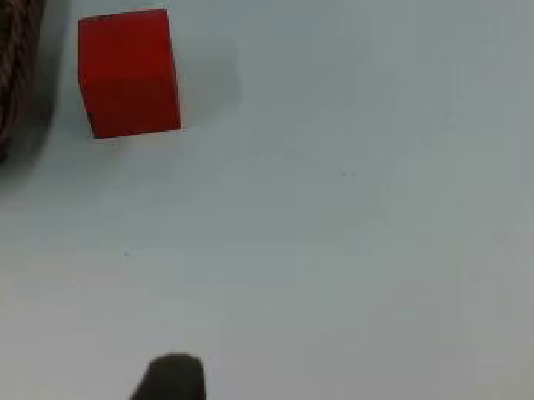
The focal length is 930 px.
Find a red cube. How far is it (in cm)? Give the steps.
Pixel: (126, 66)
Edges: (120, 15), (134, 133)
Span in pixels = √((134 - 120)² + (133 - 15)²) = 119 px
Real span ≈ 6.5 cm
Depth = focal length · real span / span in pixels = 930 · 6.5 / 119 = 50.8 cm
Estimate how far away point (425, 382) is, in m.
0.416
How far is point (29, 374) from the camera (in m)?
0.430
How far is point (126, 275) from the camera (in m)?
0.461
